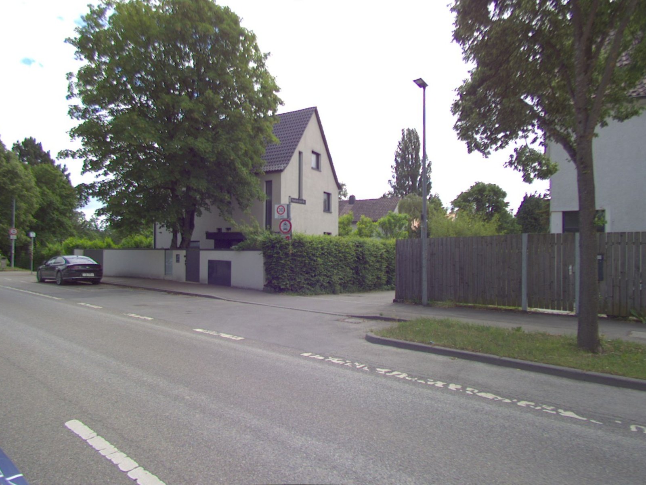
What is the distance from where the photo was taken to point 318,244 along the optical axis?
57.3 ft

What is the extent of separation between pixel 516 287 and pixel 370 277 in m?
12.1

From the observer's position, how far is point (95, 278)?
18.9 metres

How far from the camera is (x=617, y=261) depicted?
365 inches

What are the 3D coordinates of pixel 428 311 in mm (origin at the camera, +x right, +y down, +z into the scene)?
(2782, 1763, 10811)

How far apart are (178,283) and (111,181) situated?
648cm

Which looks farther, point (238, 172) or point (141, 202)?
point (238, 172)

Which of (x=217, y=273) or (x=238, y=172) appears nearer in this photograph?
(x=217, y=273)

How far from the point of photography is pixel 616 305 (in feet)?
30.2

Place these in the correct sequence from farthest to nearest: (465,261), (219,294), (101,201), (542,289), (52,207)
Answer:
(52,207) > (101,201) > (219,294) > (465,261) > (542,289)

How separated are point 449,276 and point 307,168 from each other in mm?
16824

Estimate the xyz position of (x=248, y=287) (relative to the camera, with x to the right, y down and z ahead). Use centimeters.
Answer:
(-309, 180, 1649)

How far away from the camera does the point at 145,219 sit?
20.3 m

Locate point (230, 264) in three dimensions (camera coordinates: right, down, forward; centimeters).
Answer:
(-401, 91, 1725)

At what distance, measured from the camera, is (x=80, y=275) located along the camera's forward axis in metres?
18.4

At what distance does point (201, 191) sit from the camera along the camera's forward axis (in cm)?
1722

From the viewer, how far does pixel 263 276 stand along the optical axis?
52.4ft

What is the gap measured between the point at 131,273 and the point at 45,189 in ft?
108

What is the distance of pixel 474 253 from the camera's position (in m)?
11.1

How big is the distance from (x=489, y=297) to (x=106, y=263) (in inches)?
912

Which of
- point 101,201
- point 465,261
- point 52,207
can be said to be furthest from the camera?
point 52,207

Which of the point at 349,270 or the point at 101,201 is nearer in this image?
the point at 101,201

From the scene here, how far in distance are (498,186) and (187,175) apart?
70.3 metres
